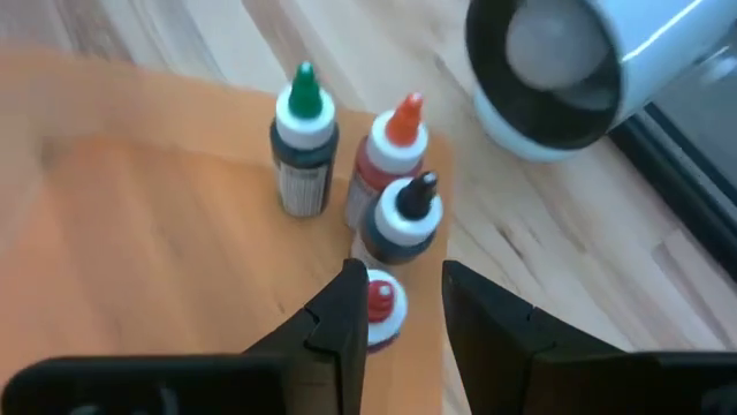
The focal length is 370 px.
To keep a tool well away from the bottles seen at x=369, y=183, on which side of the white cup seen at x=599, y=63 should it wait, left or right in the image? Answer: Right
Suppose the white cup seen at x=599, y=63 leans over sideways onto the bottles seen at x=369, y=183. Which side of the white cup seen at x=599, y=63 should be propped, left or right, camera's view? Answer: Left
